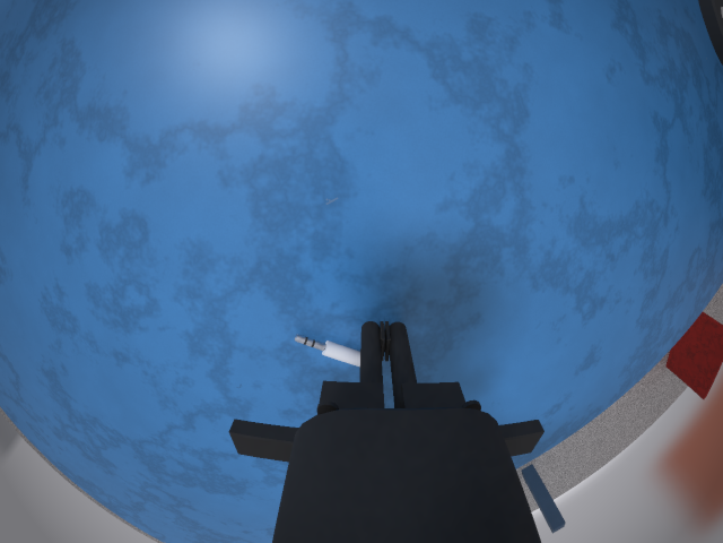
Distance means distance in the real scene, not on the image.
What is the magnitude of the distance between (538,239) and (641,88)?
127mm

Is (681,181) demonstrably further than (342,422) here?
Yes

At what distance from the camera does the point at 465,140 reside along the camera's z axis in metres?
0.11

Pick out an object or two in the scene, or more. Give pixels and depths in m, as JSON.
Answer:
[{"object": "plug", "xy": [332, 350], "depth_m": 0.127}]

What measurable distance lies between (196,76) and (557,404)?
28.8 centimetres

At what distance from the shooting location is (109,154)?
0.09m

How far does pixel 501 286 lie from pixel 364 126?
3.70 inches

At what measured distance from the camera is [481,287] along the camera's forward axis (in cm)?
13.1

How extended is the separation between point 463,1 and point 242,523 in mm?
406

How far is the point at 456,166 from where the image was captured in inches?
4.34

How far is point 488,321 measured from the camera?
13.9 cm

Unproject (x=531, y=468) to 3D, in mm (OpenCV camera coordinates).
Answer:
(1466, 1700, 1914)

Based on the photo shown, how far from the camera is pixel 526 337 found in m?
0.15

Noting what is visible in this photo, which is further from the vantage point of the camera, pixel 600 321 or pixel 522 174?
pixel 600 321

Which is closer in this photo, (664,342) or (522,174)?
(522,174)

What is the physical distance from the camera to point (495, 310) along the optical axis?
137 millimetres

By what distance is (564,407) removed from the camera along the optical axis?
0.594 ft

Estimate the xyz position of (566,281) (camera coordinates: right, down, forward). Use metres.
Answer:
(0.111, 0.005, 0.136)
